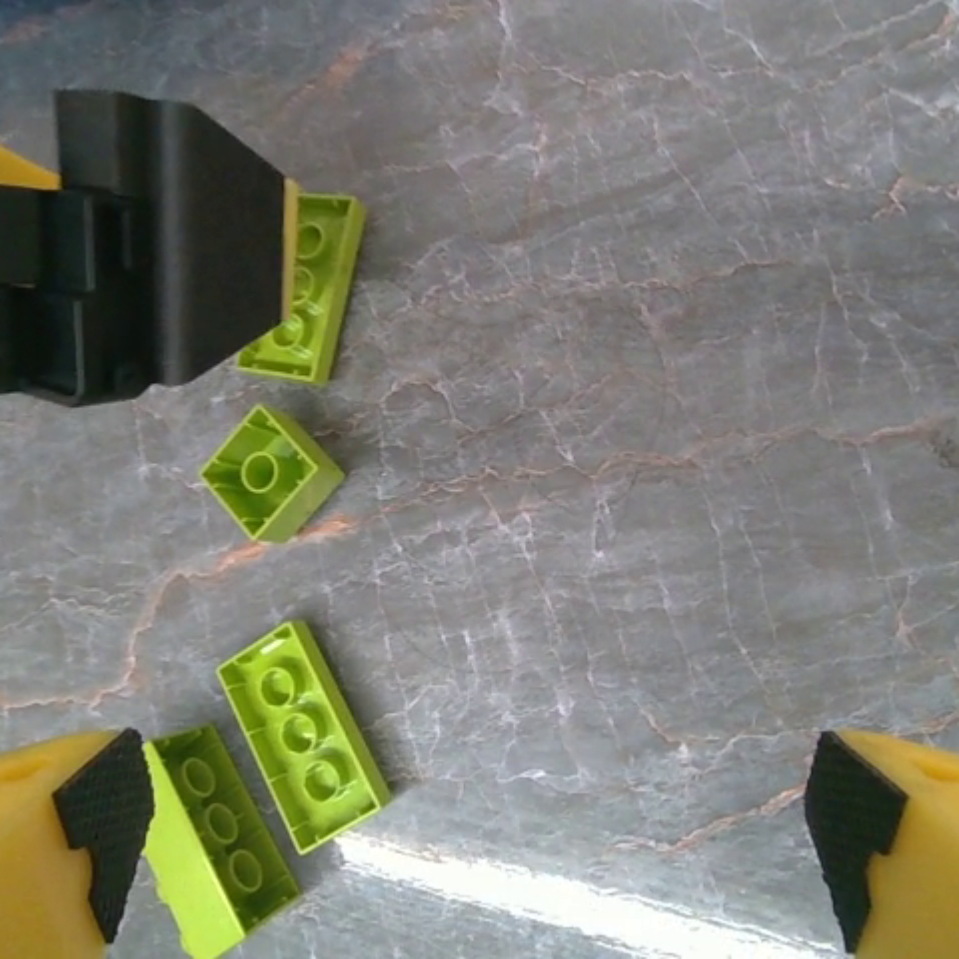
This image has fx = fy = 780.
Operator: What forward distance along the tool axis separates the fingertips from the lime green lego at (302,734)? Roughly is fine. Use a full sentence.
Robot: In the gripper's forward direction, the gap from the tips to the lime green lego at (302,734) measures 12 cm.
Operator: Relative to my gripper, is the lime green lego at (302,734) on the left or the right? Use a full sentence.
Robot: Aligning the TCP with the lime green lego at (302,734) requires a shift to the left.
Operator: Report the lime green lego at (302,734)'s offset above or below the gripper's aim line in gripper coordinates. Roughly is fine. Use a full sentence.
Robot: The TCP, moving up or down in gripper coordinates to center on the lime green lego at (302,734), needs to go 11 cm down.
